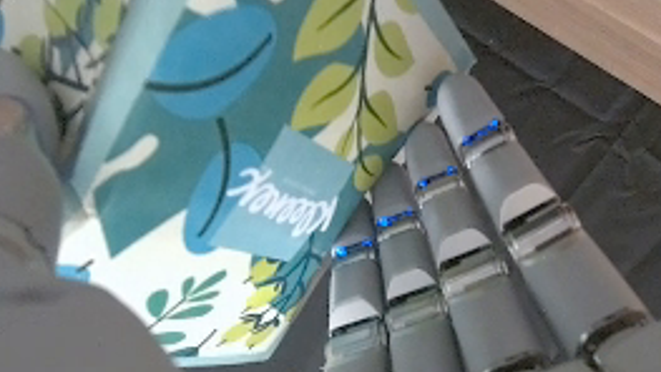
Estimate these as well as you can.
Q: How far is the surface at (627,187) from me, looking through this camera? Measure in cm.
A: 61.1
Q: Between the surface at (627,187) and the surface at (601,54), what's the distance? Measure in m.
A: 0.140
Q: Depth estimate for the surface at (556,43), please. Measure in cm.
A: 69.9
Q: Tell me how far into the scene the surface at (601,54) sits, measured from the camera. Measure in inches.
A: 23.8
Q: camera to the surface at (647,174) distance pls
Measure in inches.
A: 23.7
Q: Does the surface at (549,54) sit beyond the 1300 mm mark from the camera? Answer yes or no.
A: no
